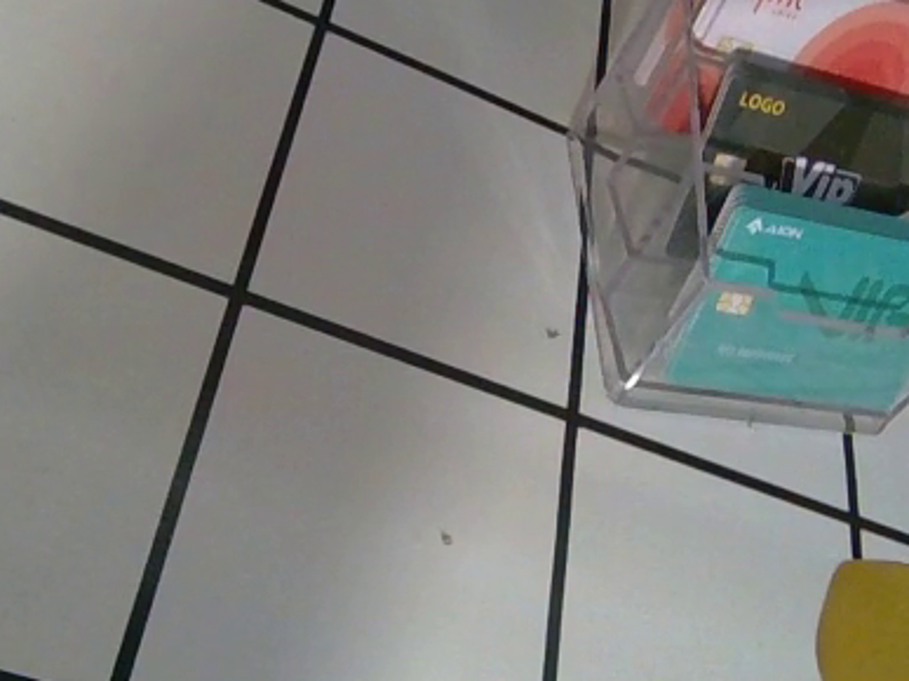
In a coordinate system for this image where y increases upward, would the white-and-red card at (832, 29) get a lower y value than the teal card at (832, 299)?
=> No
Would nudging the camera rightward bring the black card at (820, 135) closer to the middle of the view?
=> Yes
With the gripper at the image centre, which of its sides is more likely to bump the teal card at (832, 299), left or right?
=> Right
